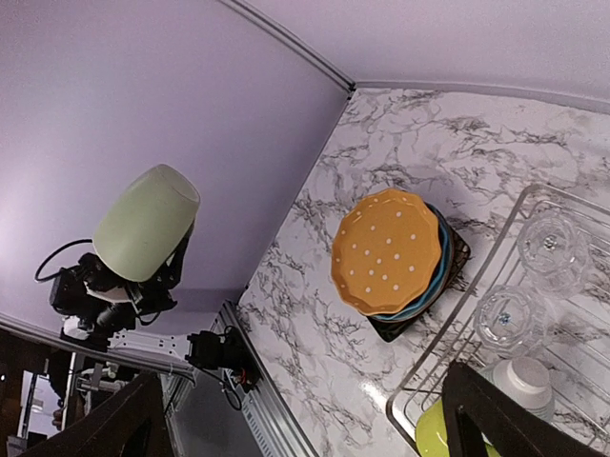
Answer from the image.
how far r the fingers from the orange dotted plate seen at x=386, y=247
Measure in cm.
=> 41.7
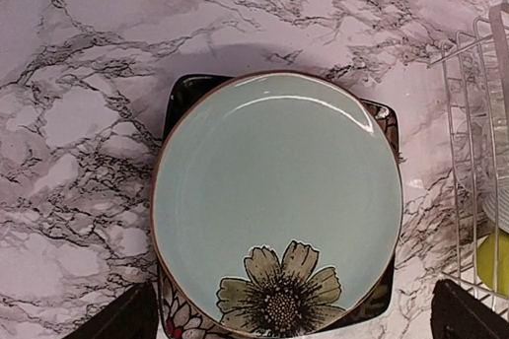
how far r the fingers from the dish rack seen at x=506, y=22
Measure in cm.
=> 31.0
